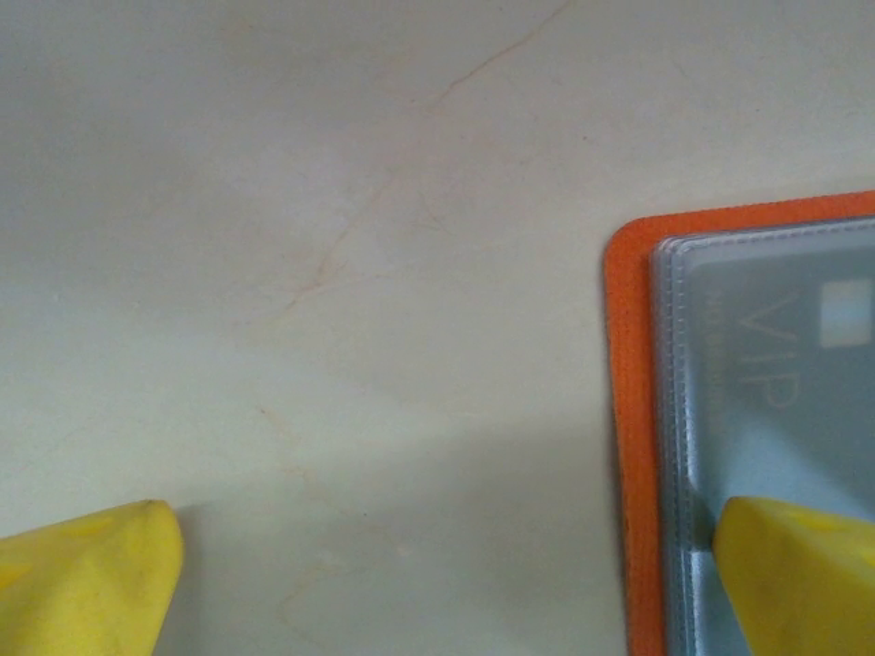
**Question:** left or right of the gripper, the VIP card at x=786, y=362?
**Answer:** right

**Question:** Along the approach direction, how far must the gripper still advance to reach the VIP card at x=786, y=362?
**Answer:** 1.0 cm

**Question:** Based on the wrist camera, what up or down move of the end effector aligns it with the VIP card at x=786, y=362?
**Answer:** 2.8 cm up

